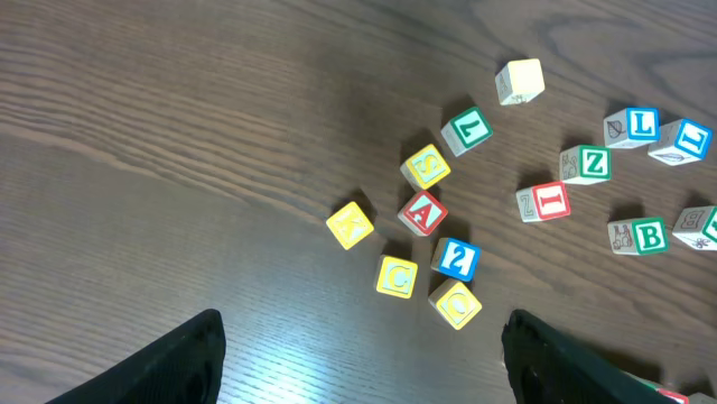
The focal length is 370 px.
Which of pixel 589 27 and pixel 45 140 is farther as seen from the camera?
pixel 589 27

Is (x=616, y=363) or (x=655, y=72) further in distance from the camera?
(x=655, y=72)

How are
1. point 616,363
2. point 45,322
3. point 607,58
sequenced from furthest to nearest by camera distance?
point 607,58
point 616,363
point 45,322

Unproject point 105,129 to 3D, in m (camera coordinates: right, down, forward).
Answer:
(-0.235, -0.067, 0.332)

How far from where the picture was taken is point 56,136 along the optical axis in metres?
0.330

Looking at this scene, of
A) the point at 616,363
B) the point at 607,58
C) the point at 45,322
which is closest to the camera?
the point at 45,322

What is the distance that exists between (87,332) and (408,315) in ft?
0.925

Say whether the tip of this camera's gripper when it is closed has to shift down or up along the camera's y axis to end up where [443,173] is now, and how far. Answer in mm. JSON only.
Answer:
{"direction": "up", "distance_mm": 59}

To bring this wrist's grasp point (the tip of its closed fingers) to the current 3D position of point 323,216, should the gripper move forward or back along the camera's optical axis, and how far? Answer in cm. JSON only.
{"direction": "forward", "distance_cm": 24.0}

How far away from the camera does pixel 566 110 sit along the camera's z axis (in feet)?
1.174

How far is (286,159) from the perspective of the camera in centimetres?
33.8

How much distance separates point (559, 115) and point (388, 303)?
0.815 feet

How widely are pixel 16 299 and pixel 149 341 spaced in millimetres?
121

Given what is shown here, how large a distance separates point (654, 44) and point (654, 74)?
0.107 feet

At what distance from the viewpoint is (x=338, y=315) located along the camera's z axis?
0.327 meters

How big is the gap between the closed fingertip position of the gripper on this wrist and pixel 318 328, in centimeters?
24.6

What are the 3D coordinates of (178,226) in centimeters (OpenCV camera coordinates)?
(-16.4, 2.1, 32.7)

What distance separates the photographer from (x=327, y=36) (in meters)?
0.352

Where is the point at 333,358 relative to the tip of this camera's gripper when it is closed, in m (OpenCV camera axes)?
(-0.024, 0.105, 0.228)

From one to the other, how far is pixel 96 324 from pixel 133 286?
0.044 m

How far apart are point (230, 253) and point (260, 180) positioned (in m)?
0.071

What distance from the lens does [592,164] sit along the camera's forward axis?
1.057 ft

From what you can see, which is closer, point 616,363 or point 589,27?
point 616,363

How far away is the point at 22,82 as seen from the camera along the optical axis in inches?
13.11

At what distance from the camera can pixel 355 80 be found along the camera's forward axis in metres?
0.349

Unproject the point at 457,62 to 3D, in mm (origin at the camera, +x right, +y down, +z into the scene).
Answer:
(95, -138, 357)

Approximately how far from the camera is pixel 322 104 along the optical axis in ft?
1.133
